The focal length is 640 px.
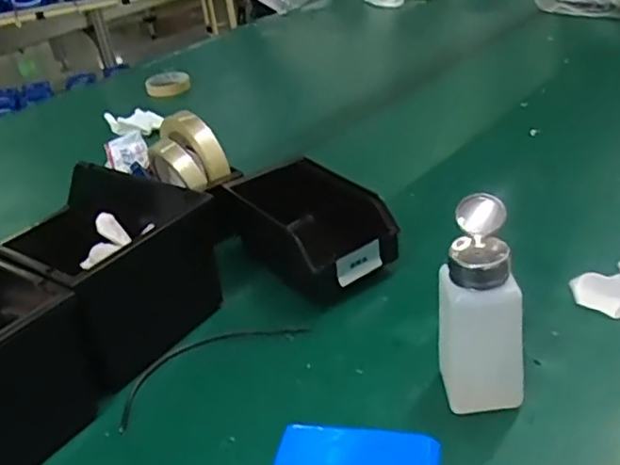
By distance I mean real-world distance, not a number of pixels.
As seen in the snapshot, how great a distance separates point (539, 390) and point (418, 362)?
92 millimetres

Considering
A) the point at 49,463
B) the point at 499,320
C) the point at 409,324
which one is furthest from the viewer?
the point at 409,324

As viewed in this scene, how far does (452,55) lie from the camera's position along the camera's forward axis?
1.291 metres

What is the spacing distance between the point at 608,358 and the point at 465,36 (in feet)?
2.979

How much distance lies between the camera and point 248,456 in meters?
0.451

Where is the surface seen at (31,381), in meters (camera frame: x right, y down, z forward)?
(-0.211, 0.113, 0.483)

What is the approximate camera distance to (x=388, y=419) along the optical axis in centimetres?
46.7

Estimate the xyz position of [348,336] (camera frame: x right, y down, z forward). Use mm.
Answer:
(32, 89, 542)

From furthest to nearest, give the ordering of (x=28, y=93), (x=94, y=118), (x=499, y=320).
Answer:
(x=28, y=93) → (x=94, y=118) → (x=499, y=320)

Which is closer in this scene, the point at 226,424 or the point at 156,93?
the point at 226,424

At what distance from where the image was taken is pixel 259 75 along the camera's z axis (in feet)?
4.542

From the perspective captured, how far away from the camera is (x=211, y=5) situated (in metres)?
2.443

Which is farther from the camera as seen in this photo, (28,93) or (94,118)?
(28,93)

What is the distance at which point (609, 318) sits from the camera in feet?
1.710

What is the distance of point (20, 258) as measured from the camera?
0.491m

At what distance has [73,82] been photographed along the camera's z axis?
7.762 feet

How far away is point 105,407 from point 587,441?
0.361m

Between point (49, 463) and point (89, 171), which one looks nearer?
point (49, 463)

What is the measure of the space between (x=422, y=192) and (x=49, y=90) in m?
2.154

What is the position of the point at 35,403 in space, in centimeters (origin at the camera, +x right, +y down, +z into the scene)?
(-20.7, 12.9, 48.0)

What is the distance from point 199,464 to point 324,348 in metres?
0.138

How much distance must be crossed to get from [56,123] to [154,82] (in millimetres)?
181

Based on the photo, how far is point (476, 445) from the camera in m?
0.437
